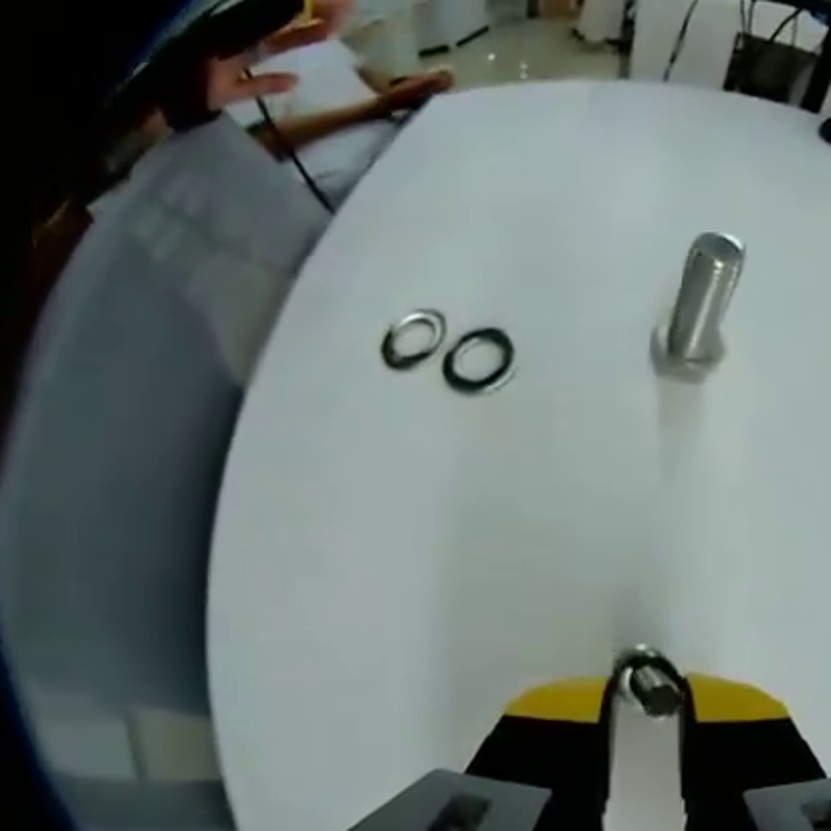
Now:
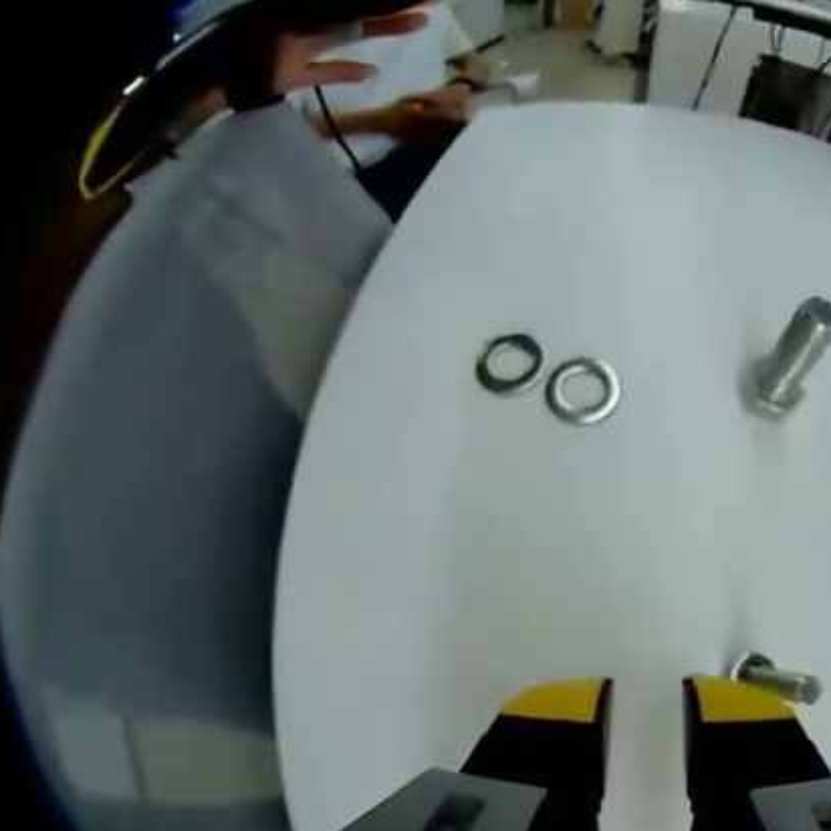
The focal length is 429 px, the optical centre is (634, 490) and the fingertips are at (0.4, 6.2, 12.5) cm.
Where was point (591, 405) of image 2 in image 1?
[488, 375]
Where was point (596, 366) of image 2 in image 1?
[499, 335]
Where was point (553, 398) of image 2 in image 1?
[451, 370]
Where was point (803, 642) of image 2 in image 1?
[750, 628]
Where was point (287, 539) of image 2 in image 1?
[219, 529]
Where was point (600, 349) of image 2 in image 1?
[510, 320]
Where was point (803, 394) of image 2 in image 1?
[724, 349]
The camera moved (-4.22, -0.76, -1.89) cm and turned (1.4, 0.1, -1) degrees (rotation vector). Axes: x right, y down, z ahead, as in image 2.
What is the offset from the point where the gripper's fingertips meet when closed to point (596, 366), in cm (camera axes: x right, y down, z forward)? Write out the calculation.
In image 1: (499, 335)
Lens distortion: too large to triangulate
Depth by eye ≈ 20.0 cm
Right of the camera ≈ -1.9 cm
Down from the camera ≈ -6.0 cm
From the fingertips = (right, down, depth) − fingertips = (-1.9, -6.0, 20.0) − (0.4, 6.2, 12.5) = (-2.3, -12.2, 7.5) cm
Between the fingers? no
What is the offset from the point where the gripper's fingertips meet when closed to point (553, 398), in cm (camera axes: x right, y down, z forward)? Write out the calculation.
In image 1: (451, 370)
Lens distortion: too large to triangulate
Depth by eye ≈ 19.3 cm
Right of the camera ≈ -3.7 cm
Down from the camera ≈ -4.3 cm
From the fingertips = (right, down, depth) − fingertips = (-3.7, -4.3, 19.3) − (0.4, 6.2, 12.5) = (-4.1, -10.5, 6.8) cm
Between the fingers? no
